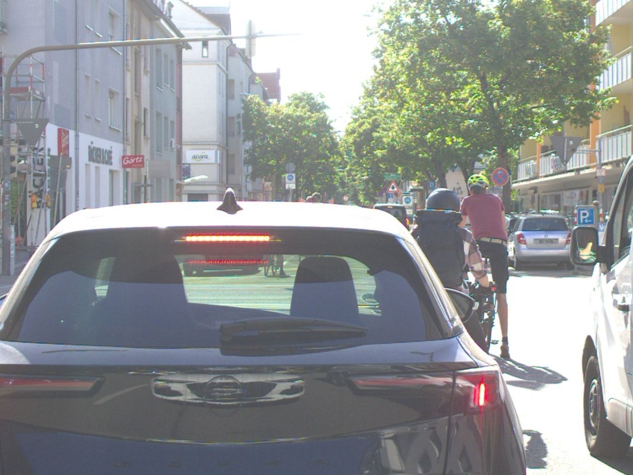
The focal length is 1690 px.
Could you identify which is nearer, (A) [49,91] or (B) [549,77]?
(A) [49,91]

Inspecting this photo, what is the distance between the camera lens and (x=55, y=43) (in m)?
47.0

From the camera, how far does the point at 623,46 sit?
213 feet

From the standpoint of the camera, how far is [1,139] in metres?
46.8

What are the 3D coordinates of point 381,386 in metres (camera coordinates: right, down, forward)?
(0.18, 0.41, 4.67)

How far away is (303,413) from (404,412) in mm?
281

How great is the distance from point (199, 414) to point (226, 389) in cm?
12

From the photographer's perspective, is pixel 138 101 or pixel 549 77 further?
pixel 138 101

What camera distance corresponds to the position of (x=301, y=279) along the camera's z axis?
4881 mm

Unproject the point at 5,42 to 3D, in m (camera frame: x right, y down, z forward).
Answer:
(-8.64, -5.37, 47.01)

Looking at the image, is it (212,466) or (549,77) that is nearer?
(212,466)

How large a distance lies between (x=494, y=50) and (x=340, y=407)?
162 ft

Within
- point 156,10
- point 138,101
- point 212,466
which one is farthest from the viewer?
point 156,10

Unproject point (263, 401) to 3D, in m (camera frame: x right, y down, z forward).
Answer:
(-0.14, 0.44, 4.53)

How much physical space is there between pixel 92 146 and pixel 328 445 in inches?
1890

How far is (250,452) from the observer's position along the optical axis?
177 inches

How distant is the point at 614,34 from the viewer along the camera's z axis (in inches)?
2248

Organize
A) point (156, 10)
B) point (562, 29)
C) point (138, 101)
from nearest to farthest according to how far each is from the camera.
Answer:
point (562, 29)
point (138, 101)
point (156, 10)

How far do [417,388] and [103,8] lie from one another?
51714mm

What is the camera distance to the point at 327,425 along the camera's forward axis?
4.50m

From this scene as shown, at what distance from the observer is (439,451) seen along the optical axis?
183 inches

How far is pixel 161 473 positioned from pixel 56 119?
43.3 metres

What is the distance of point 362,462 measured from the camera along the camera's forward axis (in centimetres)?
451
